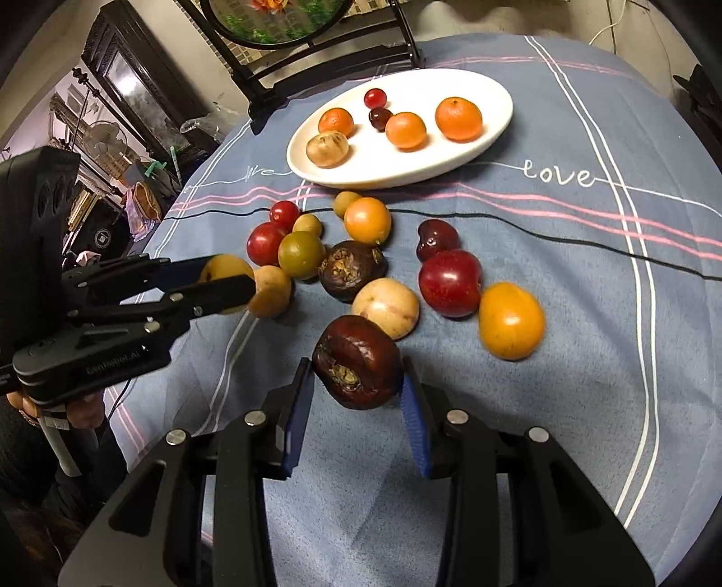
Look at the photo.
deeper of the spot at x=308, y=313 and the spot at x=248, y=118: spot at x=248, y=118
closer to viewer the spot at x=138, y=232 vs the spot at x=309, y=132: spot at x=309, y=132
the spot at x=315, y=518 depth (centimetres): 13
